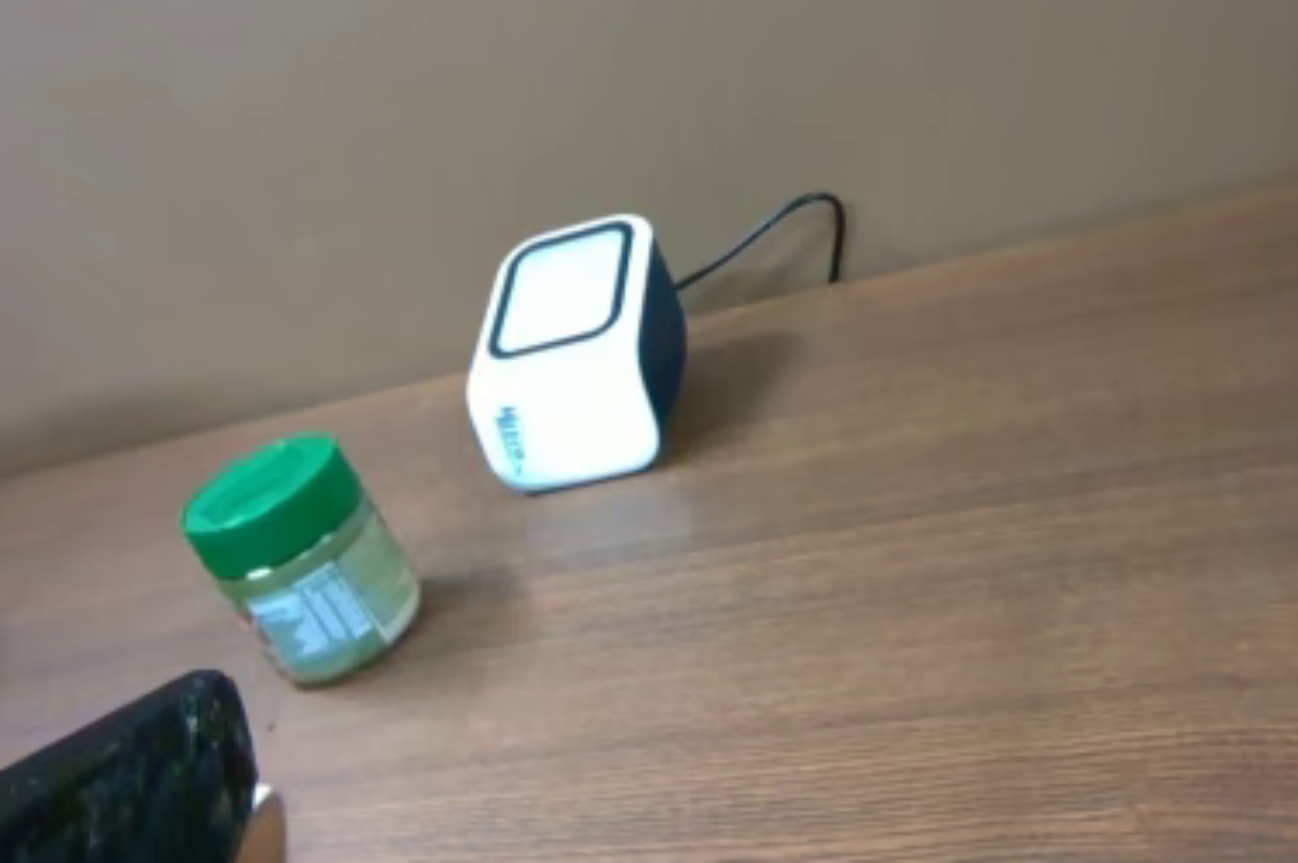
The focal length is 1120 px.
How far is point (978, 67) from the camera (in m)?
0.587
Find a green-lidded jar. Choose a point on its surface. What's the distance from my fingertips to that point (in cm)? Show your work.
Where the fingertips would meet: pixel (787, 728), depth ≈ 9.5 cm
Green-lidded jar: pixel (284, 526), depth ≈ 42.5 cm
Ahead = object depth − fingertip depth = 42.5 − 9.5 = 33.0 cm
Right of the fingertips ≈ -19.2 cm
Down from the fingertips ≈ 4.5 cm
Total distance = √(ahead² + right² + down²) = √(33.0² + (-19.2)² + 4.5²) = 38.4 cm
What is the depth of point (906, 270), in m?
0.632
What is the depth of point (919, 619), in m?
0.378
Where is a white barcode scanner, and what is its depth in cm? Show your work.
Location: (581, 336)
Edge pixels: (472, 375), (685, 332)
Size in pixels = √((685 − 472)² + (375 − 332)²) = 217 px
Real size ≈ 10.5 cm
Distance from the camera = focal length × real size ÷ size in pixels = 1120 × 10.5 ÷ 217 = 54.2 cm
